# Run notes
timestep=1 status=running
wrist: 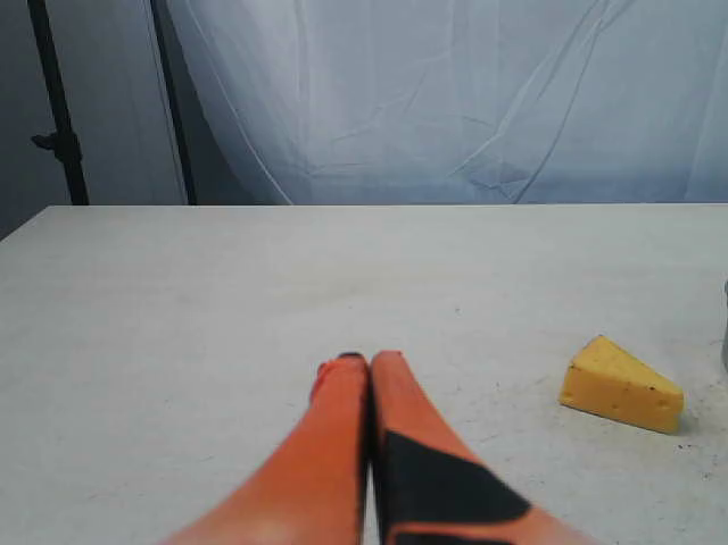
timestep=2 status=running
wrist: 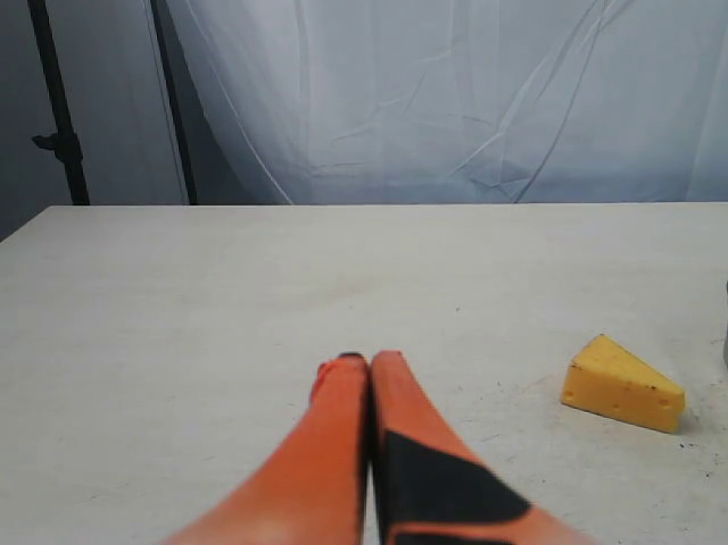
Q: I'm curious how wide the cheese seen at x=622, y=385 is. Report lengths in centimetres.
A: 4.4cm.
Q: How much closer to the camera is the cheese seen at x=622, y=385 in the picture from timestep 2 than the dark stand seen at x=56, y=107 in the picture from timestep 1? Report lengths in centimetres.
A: 35.3cm.
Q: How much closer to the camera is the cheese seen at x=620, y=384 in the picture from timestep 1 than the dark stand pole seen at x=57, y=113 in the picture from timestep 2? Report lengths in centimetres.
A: 35.7cm.
